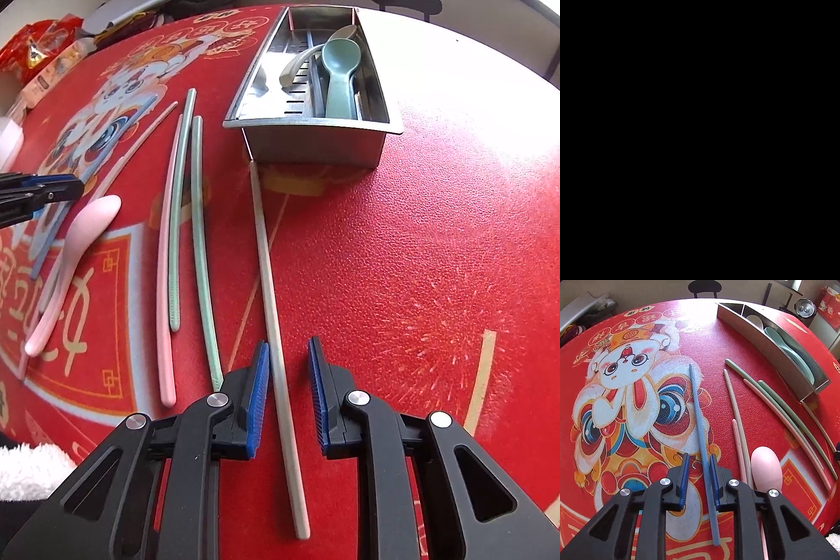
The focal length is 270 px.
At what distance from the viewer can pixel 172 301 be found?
0.140 meters

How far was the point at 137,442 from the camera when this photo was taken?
0.055m

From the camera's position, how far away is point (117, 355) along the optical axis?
0.139 m

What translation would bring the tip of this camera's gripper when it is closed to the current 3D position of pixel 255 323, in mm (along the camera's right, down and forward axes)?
(-17, -17, 6)

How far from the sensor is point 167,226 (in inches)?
6.05

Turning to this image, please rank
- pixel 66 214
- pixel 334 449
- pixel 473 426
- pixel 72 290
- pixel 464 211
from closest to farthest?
pixel 334 449 → pixel 473 426 → pixel 464 211 → pixel 72 290 → pixel 66 214

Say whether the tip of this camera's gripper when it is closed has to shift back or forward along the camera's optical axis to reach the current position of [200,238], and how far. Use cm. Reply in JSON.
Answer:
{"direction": "forward", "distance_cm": 1.9}

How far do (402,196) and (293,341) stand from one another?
0.348 feet

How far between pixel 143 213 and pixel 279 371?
0.139 m

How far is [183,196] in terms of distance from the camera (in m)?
0.164

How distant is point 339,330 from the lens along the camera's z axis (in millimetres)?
128

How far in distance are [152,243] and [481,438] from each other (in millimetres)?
233

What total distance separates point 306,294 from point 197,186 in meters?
0.098

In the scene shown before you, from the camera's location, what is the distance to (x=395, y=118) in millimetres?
114

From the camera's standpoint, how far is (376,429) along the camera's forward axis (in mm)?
62

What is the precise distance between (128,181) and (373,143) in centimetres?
18.2

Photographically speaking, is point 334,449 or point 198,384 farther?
point 198,384

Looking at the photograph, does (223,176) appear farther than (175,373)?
Yes

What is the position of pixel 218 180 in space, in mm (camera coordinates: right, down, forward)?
(-41, -66, 165)

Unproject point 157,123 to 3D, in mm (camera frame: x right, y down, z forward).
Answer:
(-113, -144, 195)

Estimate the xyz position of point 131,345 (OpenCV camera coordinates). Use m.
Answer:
(-0.090, 0.039, 0.140)

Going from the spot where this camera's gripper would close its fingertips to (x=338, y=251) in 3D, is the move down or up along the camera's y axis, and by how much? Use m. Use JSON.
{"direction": "up", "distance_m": 0.055}

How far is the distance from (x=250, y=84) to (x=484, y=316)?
200 millimetres

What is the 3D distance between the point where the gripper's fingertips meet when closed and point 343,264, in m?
0.057

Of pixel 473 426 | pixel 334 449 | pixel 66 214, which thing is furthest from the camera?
pixel 66 214

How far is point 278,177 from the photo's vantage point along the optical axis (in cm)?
15.9

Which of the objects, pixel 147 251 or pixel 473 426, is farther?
pixel 147 251
